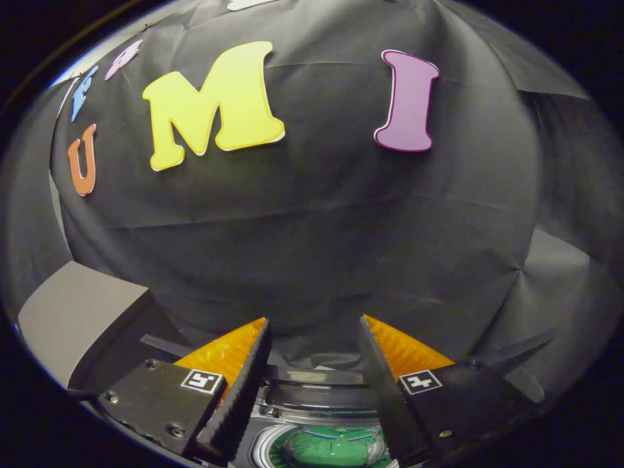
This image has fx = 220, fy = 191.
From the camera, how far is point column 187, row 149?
Roughly 39.6 centimetres from the viewpoint.
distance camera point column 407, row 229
49.4 centimetres, roughly.
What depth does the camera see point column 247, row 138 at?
Roughly 38.4 centimetres.
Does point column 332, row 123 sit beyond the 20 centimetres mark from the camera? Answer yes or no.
yes
